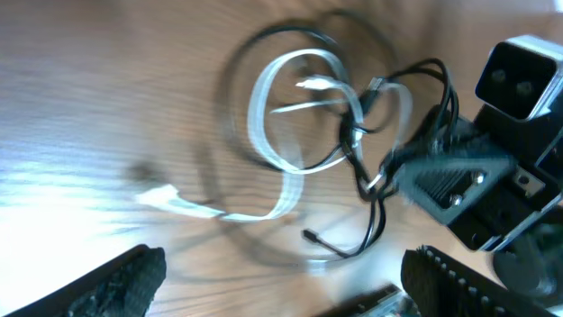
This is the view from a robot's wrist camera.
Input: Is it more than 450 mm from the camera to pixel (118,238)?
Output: no
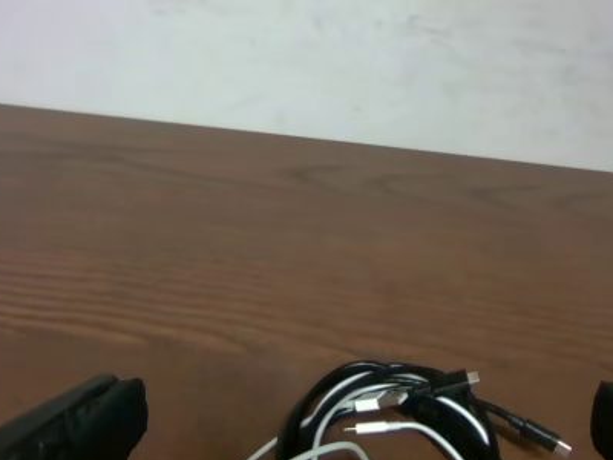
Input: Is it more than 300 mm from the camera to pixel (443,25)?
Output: yes
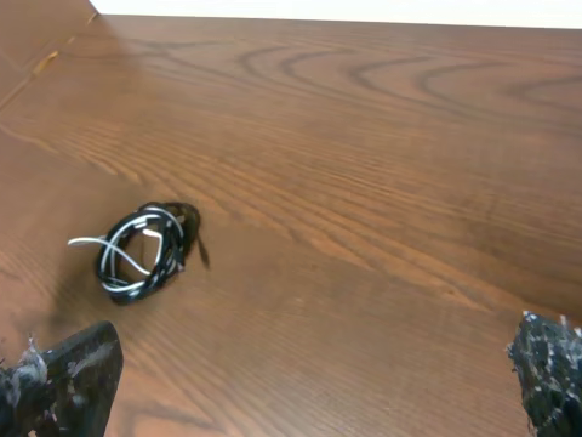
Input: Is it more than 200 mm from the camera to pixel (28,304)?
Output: yes
